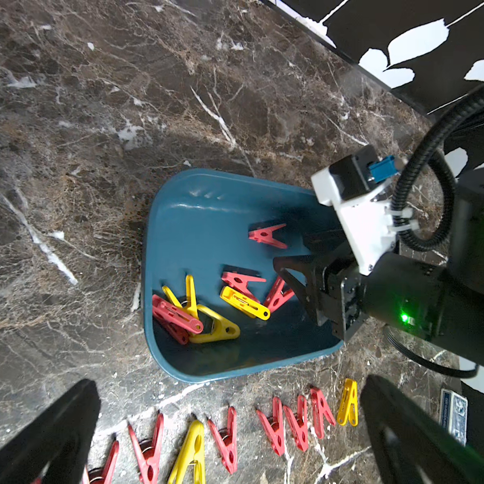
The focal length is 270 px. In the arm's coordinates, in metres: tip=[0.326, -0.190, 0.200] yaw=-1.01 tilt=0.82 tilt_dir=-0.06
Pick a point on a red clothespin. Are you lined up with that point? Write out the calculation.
Red clothespin: pixel (227, 442)
Where the gripper would land if lowered vertically: (121, 324)
Offset right in the image: about 0.110 m
Offset up in the image: about -0.118 m
Image right, in the arm's axes = (cos(yaw), sin(yaw)) = (cos(-1.01), sin(-1.01)) = (0.532, -0.847)
Image up, in the arm's axes = (-sin(yaw), cos(yaw)) = (0.847, 0.532)
Move = offset right * image right + offset up * image up = 0.110 * (0.532, -0.847) + (-0.118) * (0.847, 0.532) = (-0.041, -0.156) m
Target = tip + move = (0.326, -0.190) + (-0.041, -0.156) = (0.285, -0.346) m
Distance to move = sqrt((-0.041)^2 + (-0.156)^2) = 0.161 m
Lined up (within 0.02 m)? 0.161 >= 0.02, so no
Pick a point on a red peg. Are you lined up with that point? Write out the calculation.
Red peg: pixel (272, 424)
Where the gripper would land if lowered vertically: (121, 324)
Offset right in the image: about 0.172 m
Offset up in the image: about -0.117 m
Image right, in the arm's axes = (cos(yaw), sin(yaw)) = (cos(-1.01), sin(-1.01)) = (0.532, -0.847)
Image up, in the arm's axes = (-sin(yaw), cos(yaw)) = (0.847, 0.532)
Move = offset right * image right + offset up * image up = 0.172 * (0.532, -0.847) + (-0.117) * (0.847, 0.532) = (-0.008, -0.208) m
Target = tip + move = (0.326, -0.190) + (-0.008, -0.208) = (0.318, -0.398) m
Distance to move = sqrt((-0.008)^2 + (-0.208)^2) = 0.208 m
Lined up (within 0.02 m)? 0.208 >= 0.02, so no
